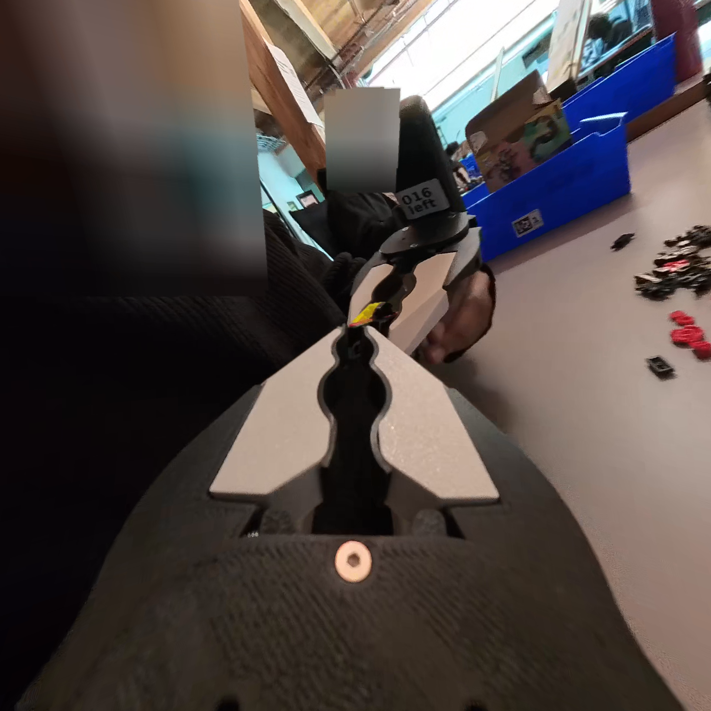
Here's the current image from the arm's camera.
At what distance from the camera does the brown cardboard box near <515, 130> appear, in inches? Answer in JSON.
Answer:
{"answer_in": 20.7}
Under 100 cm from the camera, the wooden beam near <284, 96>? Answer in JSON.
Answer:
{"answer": false}
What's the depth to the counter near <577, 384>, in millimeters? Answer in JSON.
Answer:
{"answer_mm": 228}
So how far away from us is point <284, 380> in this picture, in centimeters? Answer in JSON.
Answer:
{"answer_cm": 9.7}
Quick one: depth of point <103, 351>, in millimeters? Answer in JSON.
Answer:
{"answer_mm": 185}
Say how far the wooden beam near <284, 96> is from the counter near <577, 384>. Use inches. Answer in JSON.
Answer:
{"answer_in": 84.4}
